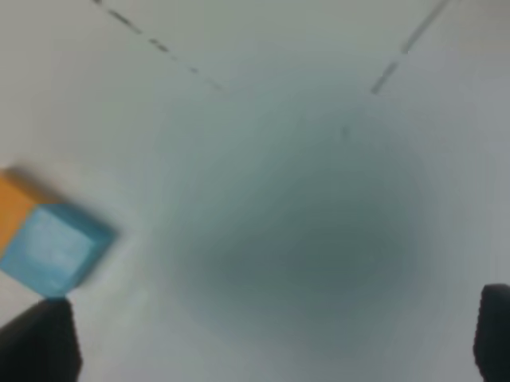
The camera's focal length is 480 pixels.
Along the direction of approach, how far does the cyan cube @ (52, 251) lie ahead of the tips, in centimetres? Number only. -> 14.6
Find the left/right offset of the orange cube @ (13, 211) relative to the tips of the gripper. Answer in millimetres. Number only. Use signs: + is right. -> -134
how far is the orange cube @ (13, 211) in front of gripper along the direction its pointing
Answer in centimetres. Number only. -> 15.4
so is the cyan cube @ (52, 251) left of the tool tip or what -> yes
